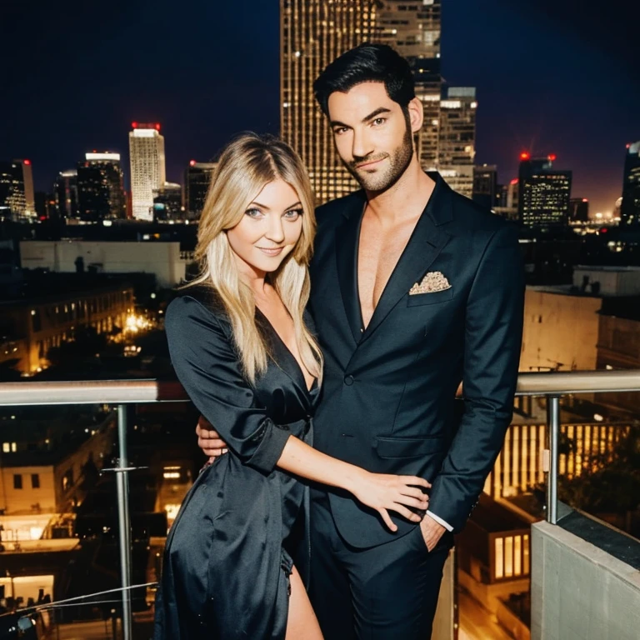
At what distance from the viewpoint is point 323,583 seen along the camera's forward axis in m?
1.94

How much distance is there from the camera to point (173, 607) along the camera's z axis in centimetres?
172

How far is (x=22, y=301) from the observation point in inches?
1966

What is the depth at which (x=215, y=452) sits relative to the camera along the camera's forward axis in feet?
5.92

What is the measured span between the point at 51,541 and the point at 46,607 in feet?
7.26

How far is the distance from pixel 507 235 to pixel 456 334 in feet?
1.09

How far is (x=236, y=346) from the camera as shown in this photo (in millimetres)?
1698

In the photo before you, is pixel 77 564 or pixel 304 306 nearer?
pixel 304 306

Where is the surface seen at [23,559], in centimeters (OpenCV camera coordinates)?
(-145, 117, 283)

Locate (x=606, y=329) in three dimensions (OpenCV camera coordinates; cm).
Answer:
(1741, 58, 3519)

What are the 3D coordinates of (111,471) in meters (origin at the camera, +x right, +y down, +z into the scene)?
(-0.78, 0.57, 2.17)

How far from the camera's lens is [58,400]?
2.04 metres

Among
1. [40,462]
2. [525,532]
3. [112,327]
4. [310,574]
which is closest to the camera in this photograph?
[310,574]

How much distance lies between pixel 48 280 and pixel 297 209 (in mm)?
62352

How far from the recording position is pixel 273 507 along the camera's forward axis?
1.73 meters

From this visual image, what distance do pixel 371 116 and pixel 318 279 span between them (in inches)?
22.2

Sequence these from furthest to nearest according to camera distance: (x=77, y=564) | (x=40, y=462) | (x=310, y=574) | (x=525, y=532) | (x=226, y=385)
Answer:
(x=40, y=462) → (x=77, y=564) → (x=525, y=532) → (x=310, y=574) → (x=226, y=385)

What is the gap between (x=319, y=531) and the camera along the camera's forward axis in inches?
74.5

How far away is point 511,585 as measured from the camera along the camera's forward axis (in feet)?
11.6

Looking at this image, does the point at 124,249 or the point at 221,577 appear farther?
the point at 124,249

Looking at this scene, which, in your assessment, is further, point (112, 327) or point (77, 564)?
point (112, 327)

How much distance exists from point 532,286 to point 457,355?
148ft

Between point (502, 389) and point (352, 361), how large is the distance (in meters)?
0.45
